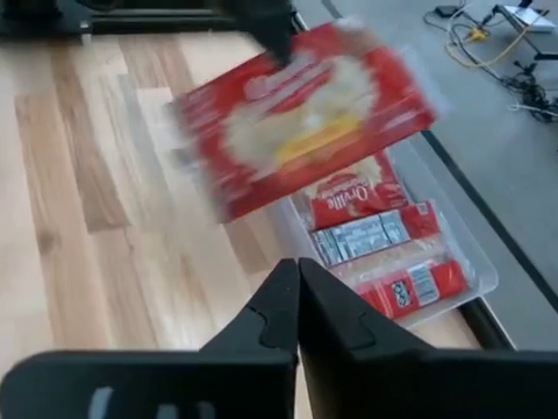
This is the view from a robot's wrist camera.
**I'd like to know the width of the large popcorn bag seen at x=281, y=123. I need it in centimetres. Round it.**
~9 centimetres

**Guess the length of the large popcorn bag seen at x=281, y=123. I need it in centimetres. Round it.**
~17 centimetres

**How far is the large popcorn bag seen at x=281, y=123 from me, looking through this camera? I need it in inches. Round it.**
~11 inches

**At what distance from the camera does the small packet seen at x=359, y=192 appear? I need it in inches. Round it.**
~16 inches

